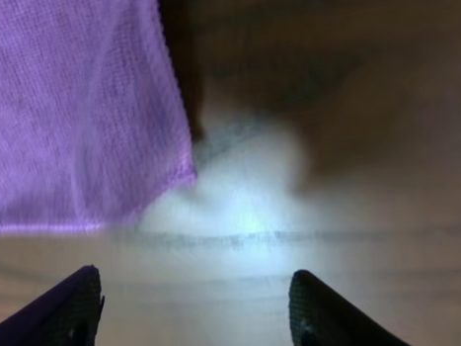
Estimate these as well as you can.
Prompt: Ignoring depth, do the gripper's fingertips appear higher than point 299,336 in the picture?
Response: Yes.

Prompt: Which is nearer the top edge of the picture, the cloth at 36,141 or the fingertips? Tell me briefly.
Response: The cloth at 36,141 is nearer the top of the picture than the fingertips.

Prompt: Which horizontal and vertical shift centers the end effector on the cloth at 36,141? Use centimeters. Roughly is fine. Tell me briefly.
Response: Roughly 6 cm to the left and 3 cm up.

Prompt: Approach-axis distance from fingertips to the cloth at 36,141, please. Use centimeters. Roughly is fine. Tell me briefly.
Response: 5 cm more.

